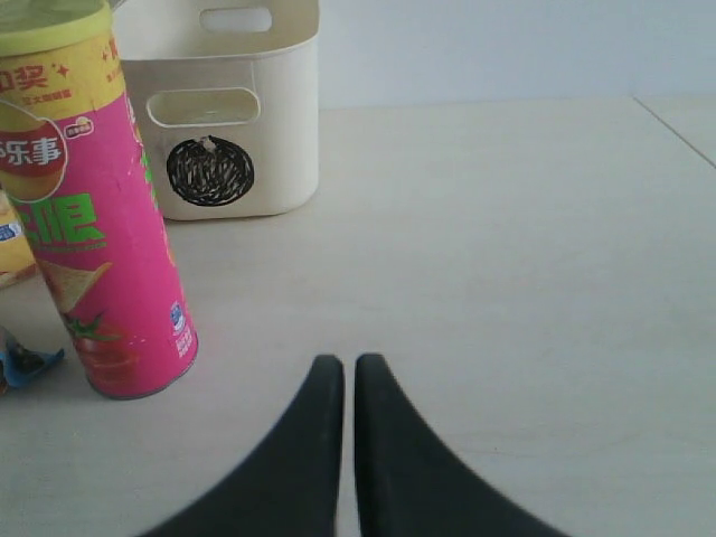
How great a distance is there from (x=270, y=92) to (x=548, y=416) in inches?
11.05

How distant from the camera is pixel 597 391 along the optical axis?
317 millimetres

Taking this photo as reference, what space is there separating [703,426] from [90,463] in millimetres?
325

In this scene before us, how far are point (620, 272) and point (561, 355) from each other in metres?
0.101

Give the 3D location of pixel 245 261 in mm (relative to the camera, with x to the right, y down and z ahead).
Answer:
(-85, 13, 426)

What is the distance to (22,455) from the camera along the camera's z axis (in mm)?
297

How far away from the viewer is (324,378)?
10.4 cm

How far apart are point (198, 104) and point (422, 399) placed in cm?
28.3

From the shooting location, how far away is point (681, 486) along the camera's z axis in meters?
0.271

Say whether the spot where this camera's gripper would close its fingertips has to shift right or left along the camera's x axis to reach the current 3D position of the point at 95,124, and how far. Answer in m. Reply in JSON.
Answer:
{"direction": "left", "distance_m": 0.111}

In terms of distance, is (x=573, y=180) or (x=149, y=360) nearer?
(x=149, y=360)

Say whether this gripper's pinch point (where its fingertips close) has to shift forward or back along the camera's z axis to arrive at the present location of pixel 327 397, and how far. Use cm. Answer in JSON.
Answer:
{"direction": "back", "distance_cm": 2.5}

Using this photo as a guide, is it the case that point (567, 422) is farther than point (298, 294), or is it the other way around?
point (298, 294)

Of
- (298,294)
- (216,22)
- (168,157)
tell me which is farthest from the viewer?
(216,22)

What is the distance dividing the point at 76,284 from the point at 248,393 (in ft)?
0.369

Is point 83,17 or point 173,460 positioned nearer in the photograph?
point 83,17

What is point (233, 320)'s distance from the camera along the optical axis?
1.224 ft

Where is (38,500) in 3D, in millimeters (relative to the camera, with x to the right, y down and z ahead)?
(-157, 127, 275)

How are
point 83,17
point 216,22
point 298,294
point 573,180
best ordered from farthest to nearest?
point 216,22 → point 573,180 → point 298,294 → point 83,17

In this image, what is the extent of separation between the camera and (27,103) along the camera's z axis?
222 mm

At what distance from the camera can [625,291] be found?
38.4cm

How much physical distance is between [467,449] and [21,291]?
0.331 m

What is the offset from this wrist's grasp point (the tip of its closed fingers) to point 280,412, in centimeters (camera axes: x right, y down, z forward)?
(-4.2, 6.3, 19.2)

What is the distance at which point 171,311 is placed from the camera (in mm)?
315

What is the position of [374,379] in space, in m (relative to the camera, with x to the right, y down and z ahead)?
(0.003, 0.025, 0.103)

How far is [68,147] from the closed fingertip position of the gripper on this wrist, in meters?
0.183

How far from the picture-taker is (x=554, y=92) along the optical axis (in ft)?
2.132
